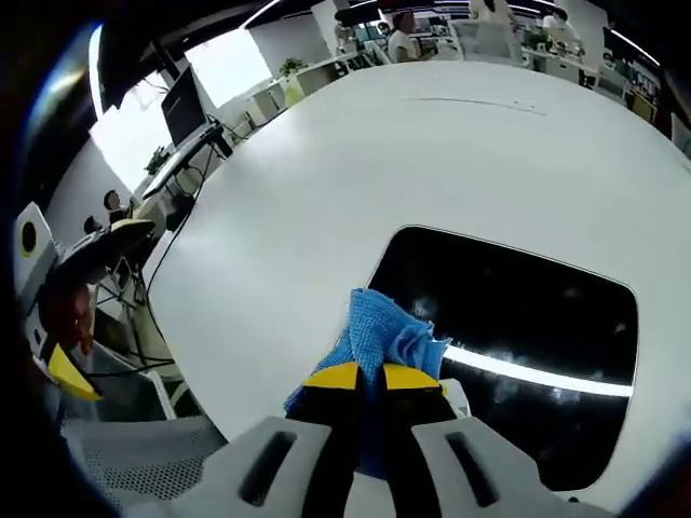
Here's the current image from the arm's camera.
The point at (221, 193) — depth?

The camera is 38.9 cm from the point at (221, 193).

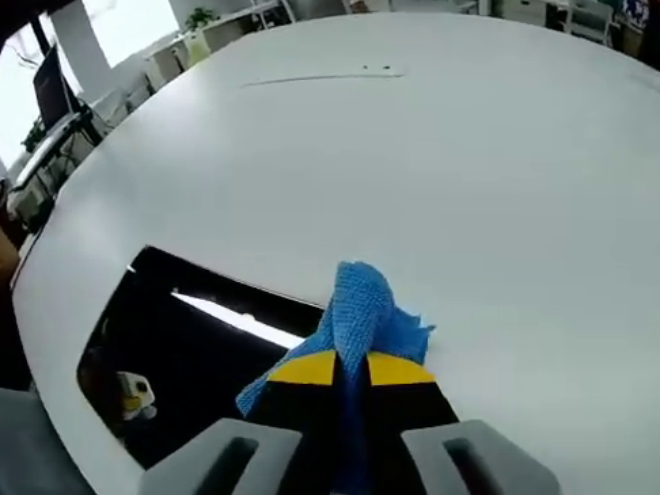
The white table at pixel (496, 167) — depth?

The camera is 20.5 cm from the white table at pixel (496, 167).

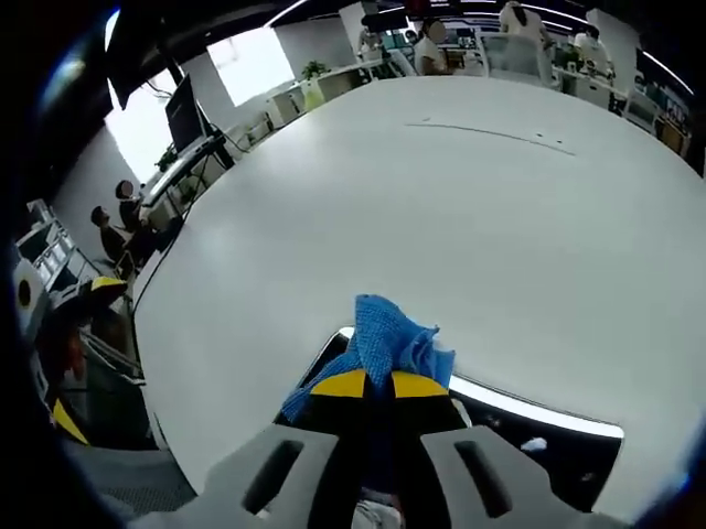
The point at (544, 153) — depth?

The camera is 22.4 cm from the point at (544, 153).

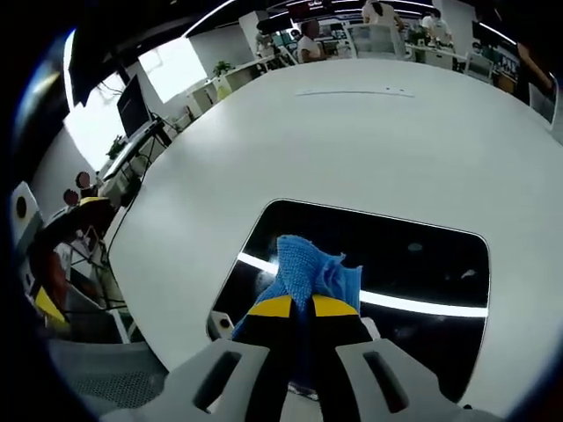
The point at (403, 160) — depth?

The camera is 18.6 cm from the point at (403, 160).

